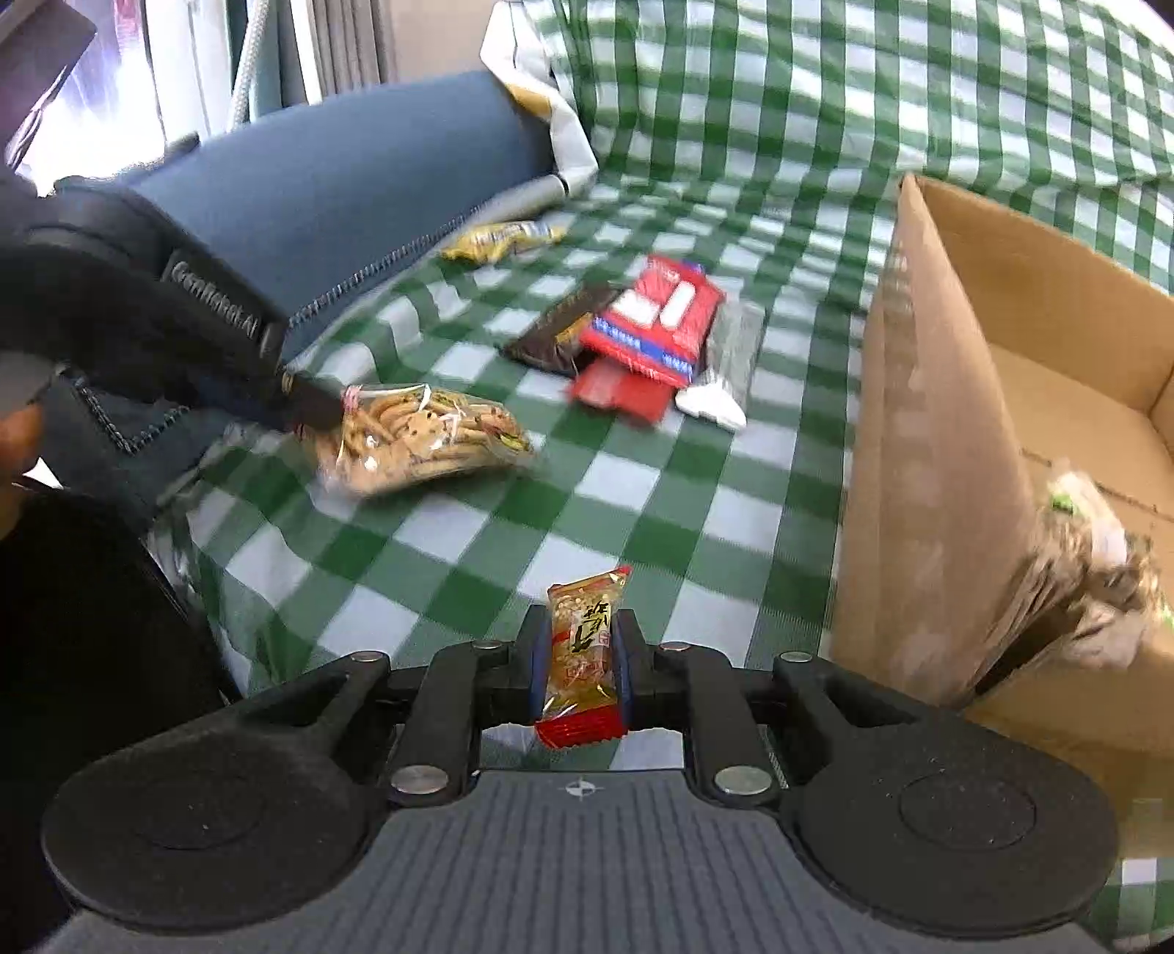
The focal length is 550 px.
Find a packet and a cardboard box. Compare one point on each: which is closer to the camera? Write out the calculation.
Packet: at (397, 439), depth ~ 20.5 cm
Cardboard box: at (1017, 352), depth ~ 30.4 cm
Depths: 20.5 < 30.4
Answer: packet
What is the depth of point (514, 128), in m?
0.46
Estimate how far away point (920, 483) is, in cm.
13.8
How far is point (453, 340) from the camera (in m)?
0.34
